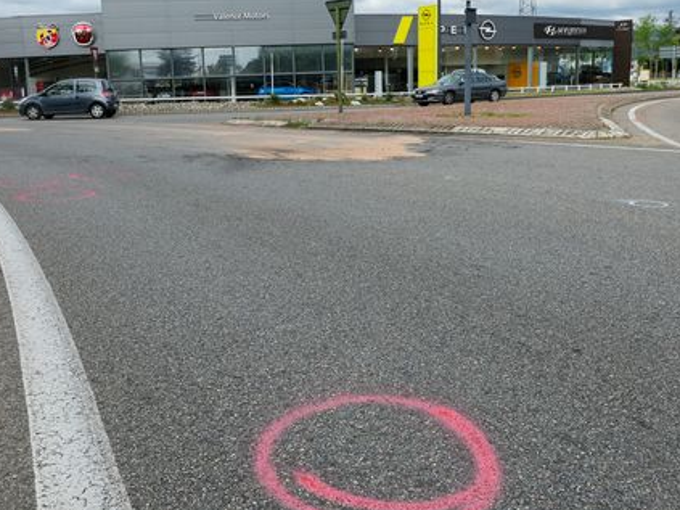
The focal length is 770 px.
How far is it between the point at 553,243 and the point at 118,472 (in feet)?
13.8

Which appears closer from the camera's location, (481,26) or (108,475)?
(108,475)

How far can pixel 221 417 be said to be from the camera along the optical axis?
3237mm

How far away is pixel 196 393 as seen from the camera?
3489 millimetres

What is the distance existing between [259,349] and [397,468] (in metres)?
1.38

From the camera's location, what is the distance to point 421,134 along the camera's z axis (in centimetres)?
1797

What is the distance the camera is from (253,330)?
4.28 meters

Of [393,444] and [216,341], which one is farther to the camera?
[216,341]

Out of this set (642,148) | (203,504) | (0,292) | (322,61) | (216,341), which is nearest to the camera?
(203,504)

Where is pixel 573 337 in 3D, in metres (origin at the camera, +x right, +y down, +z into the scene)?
(1.22, 0.43, 3.96)

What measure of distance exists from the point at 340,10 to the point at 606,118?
980cm

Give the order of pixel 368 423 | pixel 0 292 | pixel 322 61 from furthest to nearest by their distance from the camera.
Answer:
pixel 322 61 > pixel 0 292 > pixel 368 423

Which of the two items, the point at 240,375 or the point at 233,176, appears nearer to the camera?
the point at 240,375

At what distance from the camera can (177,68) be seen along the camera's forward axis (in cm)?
4852

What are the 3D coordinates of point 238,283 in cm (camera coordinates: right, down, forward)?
(-68, 19, 527)

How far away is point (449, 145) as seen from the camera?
14.9m

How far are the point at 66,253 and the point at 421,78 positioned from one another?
46.0 m

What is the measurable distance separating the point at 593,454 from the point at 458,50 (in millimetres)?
58090

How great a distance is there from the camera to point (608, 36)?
60.6 m

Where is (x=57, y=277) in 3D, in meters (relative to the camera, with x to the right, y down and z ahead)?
(-2.02, 0.16, 5.68)

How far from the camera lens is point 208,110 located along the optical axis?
3863 centimetres

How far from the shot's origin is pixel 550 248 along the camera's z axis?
19.5 ft

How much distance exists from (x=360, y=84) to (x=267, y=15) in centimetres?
765
